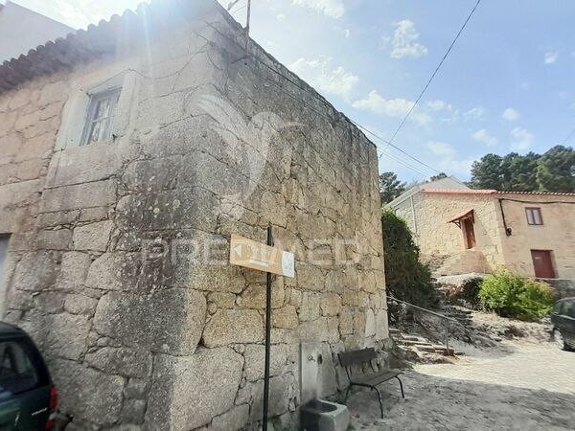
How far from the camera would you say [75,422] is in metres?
2.17

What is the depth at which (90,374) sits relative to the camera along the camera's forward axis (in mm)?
2228

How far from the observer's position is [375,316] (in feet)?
17.0

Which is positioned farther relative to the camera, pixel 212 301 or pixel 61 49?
pixel 61 49

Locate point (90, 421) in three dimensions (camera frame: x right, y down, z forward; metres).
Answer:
(-1.43, 1.50, 2.12)

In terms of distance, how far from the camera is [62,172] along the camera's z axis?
9.82 feet

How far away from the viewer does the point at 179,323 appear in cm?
204

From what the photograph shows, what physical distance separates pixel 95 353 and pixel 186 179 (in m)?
1.52

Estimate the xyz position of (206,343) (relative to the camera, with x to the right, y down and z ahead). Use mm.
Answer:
(-590, 922, 2198)

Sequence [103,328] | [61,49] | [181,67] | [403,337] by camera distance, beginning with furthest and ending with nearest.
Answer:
[403,337] > [61,49] > [181,67] > [103,328]

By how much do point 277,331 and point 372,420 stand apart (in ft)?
5.44

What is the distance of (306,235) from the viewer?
365 cm

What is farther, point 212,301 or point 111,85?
point 111,85

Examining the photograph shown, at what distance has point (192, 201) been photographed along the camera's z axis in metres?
2.29

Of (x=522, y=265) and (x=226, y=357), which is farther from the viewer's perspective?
(x=522, y=265)

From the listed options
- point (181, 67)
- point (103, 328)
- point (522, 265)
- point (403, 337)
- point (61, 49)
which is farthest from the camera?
point (522, 265)

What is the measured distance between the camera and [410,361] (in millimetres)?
6543

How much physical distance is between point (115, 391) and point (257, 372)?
43.9 inches

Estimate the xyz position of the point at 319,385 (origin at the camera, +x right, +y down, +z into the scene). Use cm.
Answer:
(34, 189, 354)

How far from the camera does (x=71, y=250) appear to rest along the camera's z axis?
2.64 m

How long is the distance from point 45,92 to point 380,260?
567 centimetres

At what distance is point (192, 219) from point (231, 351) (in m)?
1.08

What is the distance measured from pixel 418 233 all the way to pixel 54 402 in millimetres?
19731
